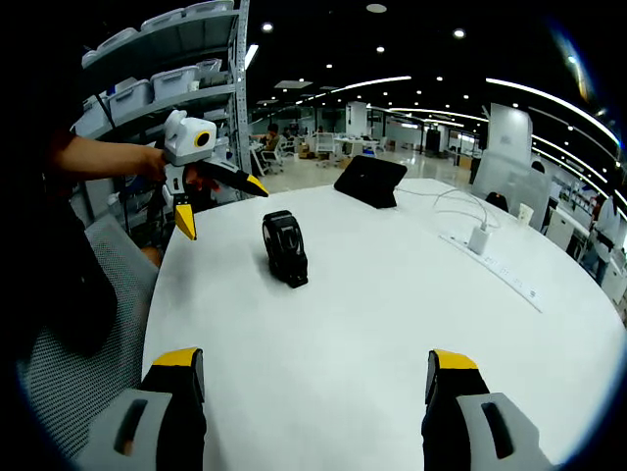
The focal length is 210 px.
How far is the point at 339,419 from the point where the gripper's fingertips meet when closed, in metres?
0.091

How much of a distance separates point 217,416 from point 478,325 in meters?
0.330

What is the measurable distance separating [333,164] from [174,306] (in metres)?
4.653

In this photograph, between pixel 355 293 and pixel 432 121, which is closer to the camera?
pixel 355 293

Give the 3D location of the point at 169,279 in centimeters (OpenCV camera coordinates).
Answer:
(-26.0, 5.2, 30.3)

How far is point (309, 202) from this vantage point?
1.897 ft

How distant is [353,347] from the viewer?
205 mm

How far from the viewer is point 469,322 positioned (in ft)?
0.701

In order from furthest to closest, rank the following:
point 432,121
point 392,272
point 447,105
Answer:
point 432,121
point 447,105
point 392,272

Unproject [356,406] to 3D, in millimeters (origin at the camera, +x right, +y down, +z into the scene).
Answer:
(37, 144, 148)

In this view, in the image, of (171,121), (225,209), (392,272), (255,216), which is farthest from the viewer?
(225,209)

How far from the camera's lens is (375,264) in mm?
329

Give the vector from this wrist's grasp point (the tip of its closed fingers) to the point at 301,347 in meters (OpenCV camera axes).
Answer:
(-0.019, 0.044, 0.082)

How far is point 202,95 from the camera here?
689 mm

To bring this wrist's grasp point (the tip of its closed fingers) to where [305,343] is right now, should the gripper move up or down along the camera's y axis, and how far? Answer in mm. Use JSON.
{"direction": "down", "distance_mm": 41}

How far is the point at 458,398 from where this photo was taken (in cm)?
5.2

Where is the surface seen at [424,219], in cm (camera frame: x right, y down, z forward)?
(28.3, -7.9, 48.2)

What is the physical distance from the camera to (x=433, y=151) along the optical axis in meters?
4.767

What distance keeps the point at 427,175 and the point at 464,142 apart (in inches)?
105.13

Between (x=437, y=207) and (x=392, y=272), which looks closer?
(x=392, y=272)

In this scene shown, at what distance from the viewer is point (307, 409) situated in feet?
0.484

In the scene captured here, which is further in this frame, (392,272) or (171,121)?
(392,272)

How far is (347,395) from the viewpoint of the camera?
0.159 metres

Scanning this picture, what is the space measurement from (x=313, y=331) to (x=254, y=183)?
0.738 feet

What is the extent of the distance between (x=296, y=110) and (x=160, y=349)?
6.375 meters

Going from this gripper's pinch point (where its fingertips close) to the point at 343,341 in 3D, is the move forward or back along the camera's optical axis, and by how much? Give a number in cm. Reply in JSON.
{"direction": "forward", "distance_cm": 8.7}

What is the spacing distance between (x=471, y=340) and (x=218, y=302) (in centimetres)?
34.3
